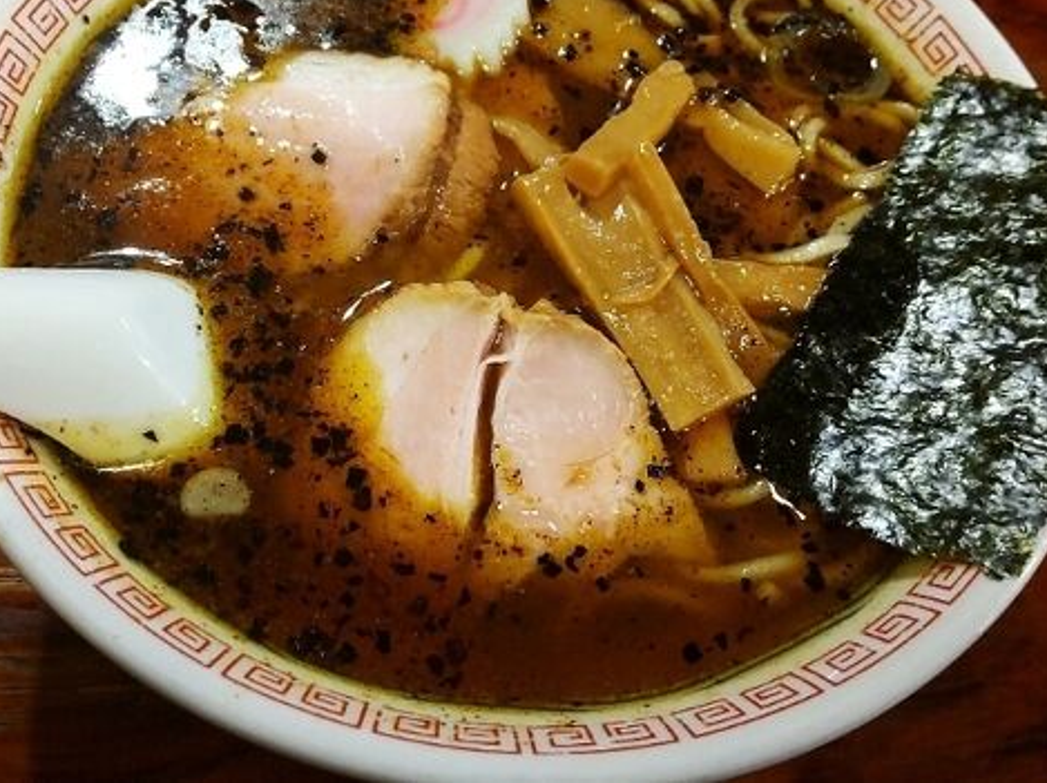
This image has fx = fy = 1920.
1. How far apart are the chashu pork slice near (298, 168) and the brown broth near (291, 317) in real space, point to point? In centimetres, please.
roughly 3.3 cm
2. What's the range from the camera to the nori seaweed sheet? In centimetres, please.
roughly 32.5 cm
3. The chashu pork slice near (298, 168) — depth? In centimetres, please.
roughly 35.4 cm
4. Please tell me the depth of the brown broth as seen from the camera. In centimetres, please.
roughly 33.6 cm
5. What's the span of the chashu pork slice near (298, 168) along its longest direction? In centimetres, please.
roughly 8.4 cm
